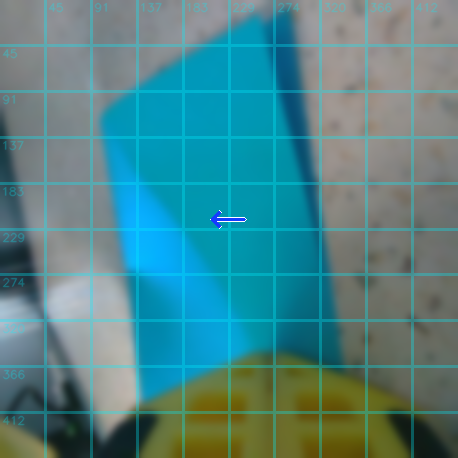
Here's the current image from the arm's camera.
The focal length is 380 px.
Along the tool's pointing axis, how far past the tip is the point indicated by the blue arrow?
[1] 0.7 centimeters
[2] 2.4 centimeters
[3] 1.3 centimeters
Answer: 2
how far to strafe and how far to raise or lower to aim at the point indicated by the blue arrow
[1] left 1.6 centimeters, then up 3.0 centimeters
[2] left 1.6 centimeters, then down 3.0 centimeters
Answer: 1
